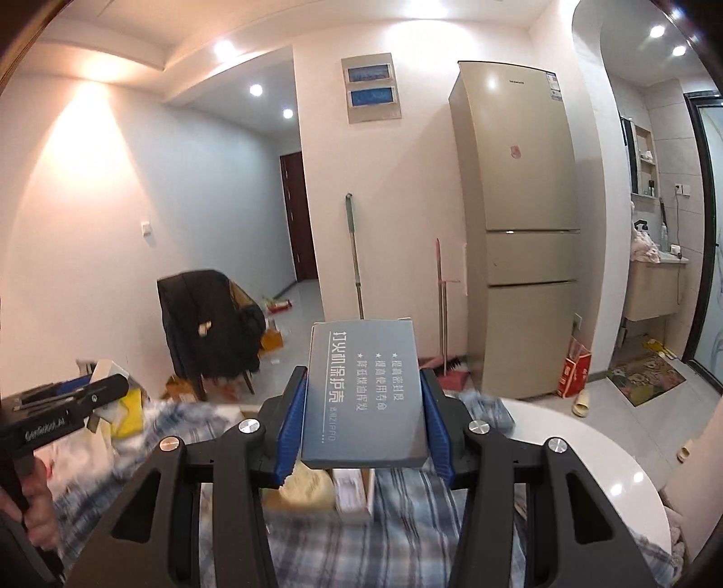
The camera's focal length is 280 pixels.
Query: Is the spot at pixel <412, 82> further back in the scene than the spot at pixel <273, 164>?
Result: No
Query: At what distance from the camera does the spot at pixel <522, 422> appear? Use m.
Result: 0.38 metres
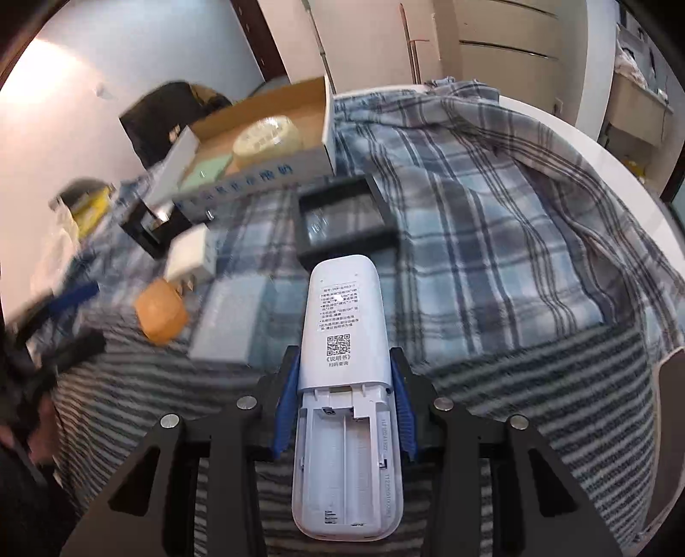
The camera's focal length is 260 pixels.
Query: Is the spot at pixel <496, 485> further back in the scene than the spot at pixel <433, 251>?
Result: No
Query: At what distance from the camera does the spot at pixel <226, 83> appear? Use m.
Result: 2.31 metres
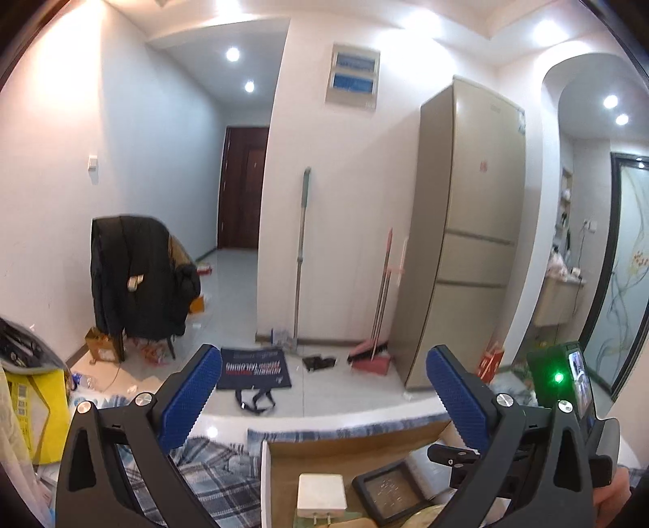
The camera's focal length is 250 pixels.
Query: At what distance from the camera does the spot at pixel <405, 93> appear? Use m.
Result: 1.25 metres
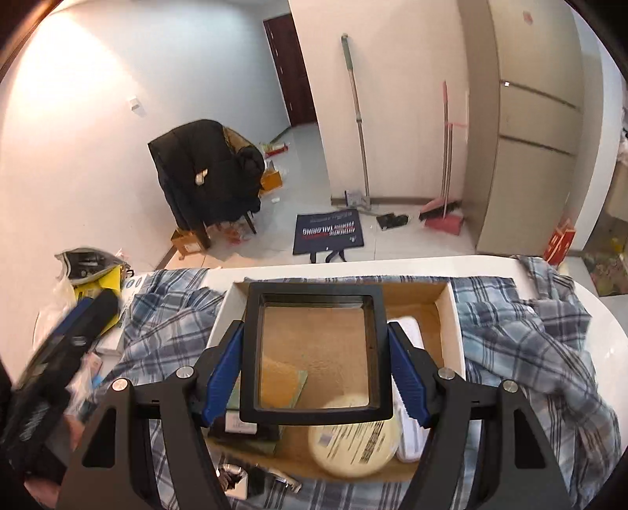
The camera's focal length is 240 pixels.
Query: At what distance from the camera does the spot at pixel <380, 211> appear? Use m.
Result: 1.56 metres
